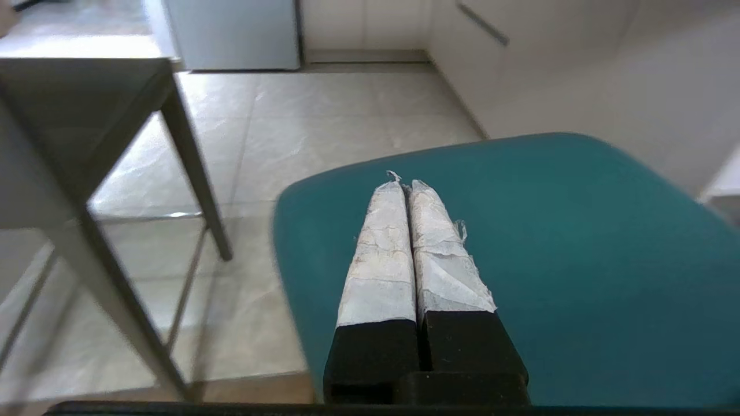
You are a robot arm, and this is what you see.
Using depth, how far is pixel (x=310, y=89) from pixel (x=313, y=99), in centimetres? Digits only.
11.5
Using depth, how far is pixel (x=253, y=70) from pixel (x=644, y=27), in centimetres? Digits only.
184.7
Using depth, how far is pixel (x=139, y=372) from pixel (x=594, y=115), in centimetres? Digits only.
120.8
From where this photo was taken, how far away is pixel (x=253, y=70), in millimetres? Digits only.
2081
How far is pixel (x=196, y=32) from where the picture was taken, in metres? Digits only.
1.910
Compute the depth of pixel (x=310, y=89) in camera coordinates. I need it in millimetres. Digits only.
1937
